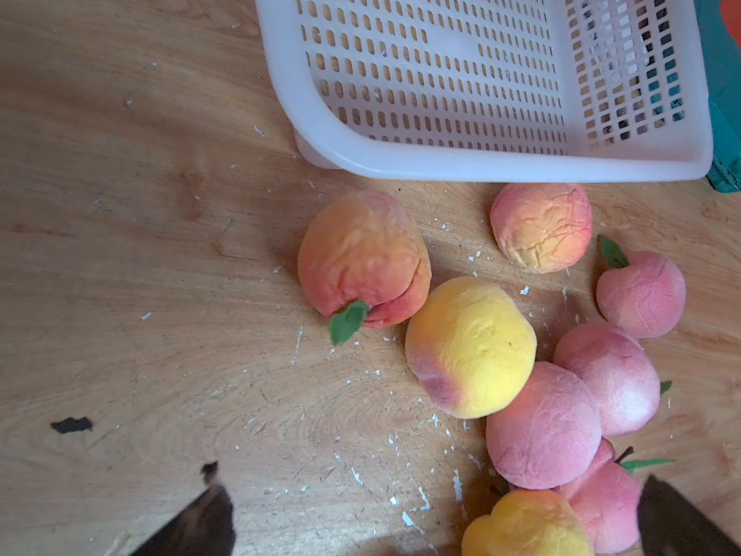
If we only count the gripper's forward direction, how far is the white basket at [459, 64] from the fingertips? A rough figure will do. Reply in plain English. Answer: 0.29 meters forward.
Euclidean distance, fingertips → the yellow peach at [471, 337]? A rough figure will do. Reply in plain English. Answer: roughly 0.12 meters
Is the arm lined up on the green leaf at [347, 320], give or take 0.032 meters? Yes or no? Answer: No
Moving forward 0.3 meters along where it's aimed, does the hand stay short of the green leaf at [347, 320]? Yes or no? Answer: No
How far does the pink peach at [544, 433] lie from the point of view of this shot? A rough figure will do. Reply in plain English. Answer: The pink peach at [544, 433] sits about 0.24 meters away.
Which way must you shift to be aligned with the pink peach at [544, 433]: left or right? Reply in plain English. Answer: Looks like right.
Would you say the end effector should go up or down, in its camera view, to point directly at the white basket at [459, 64]? Reply in plain English. Answer: It has to go up to point at the white basket at [459, 64].
